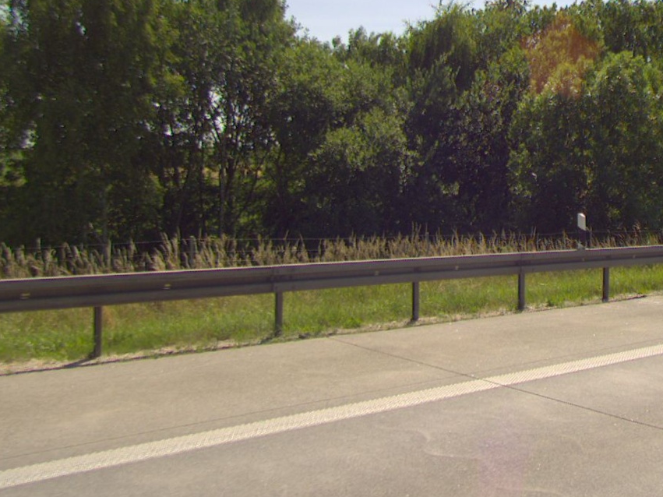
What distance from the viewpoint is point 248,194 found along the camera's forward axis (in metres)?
33.6

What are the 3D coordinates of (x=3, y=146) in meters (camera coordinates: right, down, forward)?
(-9.69, -3.02, 25.43)

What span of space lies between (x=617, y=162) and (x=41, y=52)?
55.1 ft

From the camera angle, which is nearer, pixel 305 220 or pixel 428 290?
pixel 428 290

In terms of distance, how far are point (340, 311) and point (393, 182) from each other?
51.5ft

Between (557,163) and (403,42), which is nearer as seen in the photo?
(557,163)

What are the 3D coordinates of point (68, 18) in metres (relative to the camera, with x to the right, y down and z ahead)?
(-7.09, -6.14, 22.68)

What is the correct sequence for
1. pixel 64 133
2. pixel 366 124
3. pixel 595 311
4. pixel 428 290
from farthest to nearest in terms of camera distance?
1. pixel 366 124
2. pixel 64 133
3. pixel 428 290
4. pixel 595 311

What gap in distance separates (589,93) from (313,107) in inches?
362

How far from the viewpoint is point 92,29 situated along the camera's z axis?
22.8m

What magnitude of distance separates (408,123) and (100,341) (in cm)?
1996

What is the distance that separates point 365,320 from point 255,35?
1798 centimetres

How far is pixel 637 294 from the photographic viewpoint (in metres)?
12.9

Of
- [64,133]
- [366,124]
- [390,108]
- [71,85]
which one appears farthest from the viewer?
[390,108]

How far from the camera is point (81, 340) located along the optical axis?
9.72 metres

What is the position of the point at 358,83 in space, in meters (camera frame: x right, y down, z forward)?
(1.02, -5.66, 27.57)

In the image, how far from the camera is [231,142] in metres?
36.5

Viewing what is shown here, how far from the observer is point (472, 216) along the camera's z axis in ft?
103

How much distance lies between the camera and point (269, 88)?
26478 millimetres

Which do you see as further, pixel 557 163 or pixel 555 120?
pixel 557 163

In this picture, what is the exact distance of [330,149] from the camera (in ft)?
79.7

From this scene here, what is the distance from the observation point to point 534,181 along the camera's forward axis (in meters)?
21.9

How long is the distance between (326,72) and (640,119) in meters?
11.5
